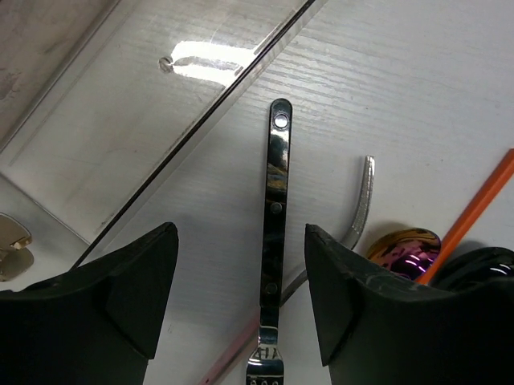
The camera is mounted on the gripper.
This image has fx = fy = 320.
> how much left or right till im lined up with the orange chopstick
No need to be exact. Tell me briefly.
Roughly 6 inches to the right for the orange chopstick.
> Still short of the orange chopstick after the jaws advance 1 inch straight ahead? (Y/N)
Y
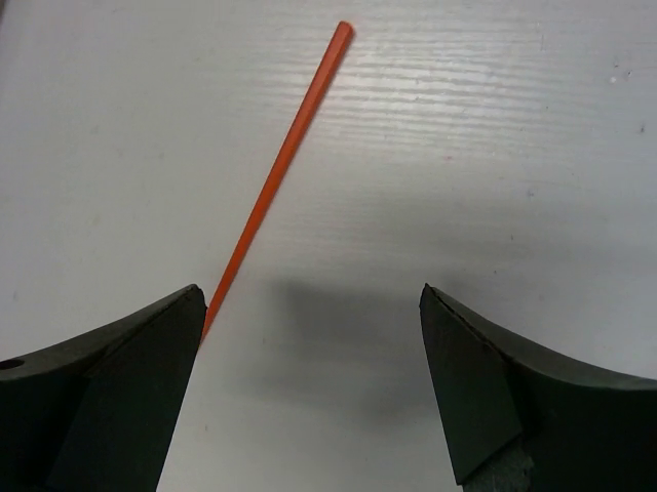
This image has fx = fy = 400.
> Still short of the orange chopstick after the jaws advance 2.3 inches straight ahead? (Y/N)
Y
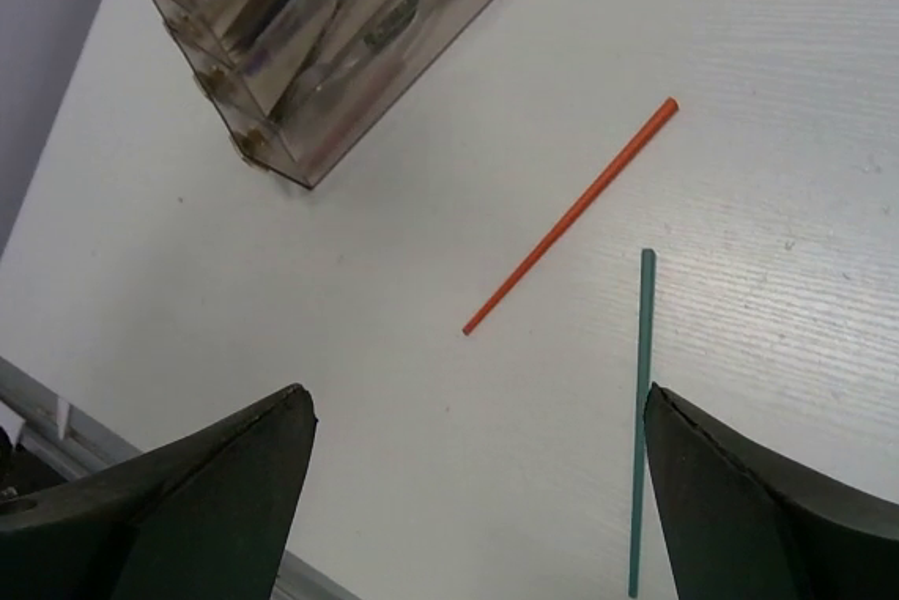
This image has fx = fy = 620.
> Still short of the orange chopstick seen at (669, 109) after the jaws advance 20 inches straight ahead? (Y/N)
N
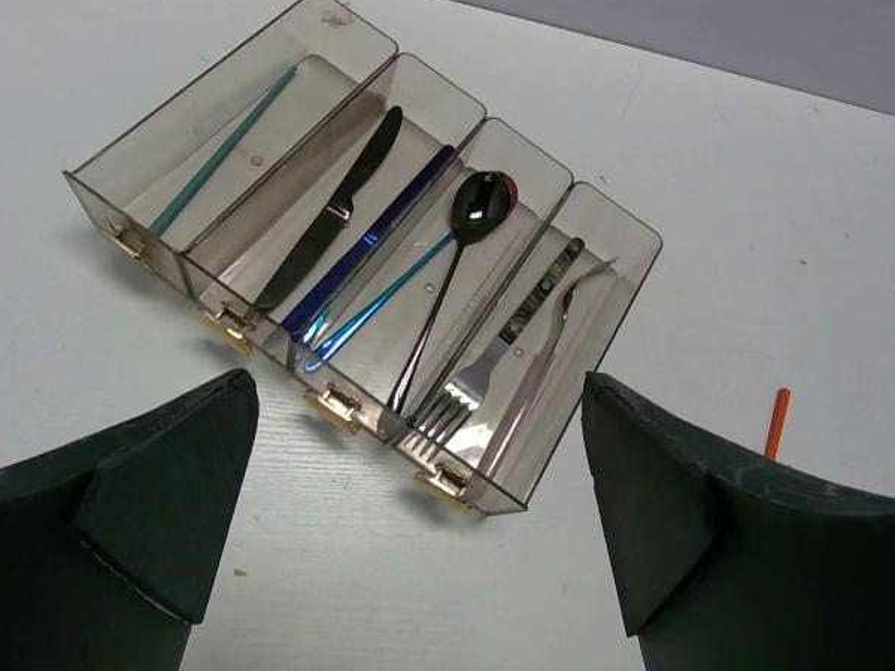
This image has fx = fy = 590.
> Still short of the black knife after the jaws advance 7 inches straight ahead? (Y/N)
Y
